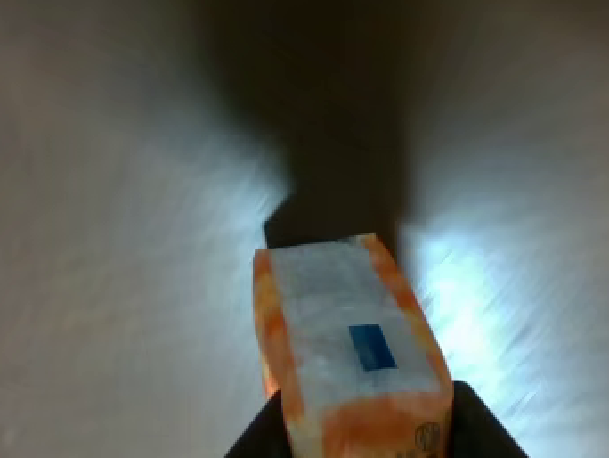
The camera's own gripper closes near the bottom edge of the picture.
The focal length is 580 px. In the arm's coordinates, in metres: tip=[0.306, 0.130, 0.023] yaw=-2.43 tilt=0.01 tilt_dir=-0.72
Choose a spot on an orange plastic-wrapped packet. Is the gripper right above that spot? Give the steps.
Orange plastic-wrapped packet: at (355, 368)
Where the gripper would land: (363, 314)
Offset right in the image ≈ -0.001 m
Offset up in the image ≈ 0.020 m, ignoring height (the point only appears below the landing spot because of the viewpoint)
Image right, in the arm's axes = (cos(yaw), sin(yaw)) = (cos(-2.43), sin(-2.43)) = (-0.757, -0.653)
Image up, in the arm's axes = (-sin(yaw), cos(yaw)) = (0.653, -0.757)
Move = offset right * image right + offset up * image up = -0.001 * (-0.757, -0.653) + 0.020 * (0.653, -0.757) = (0.014, -0.014) m
Goal = tip + move = (0.306, 0.130) + (0.014, -0.014) = (0.320, 0.116) m
Distance to move = sqrt(0.014^2 + (-0.014)^2) = 0.01980 m
Lined up (within 0.02 m)? 0.01980 < 0.02, so yes
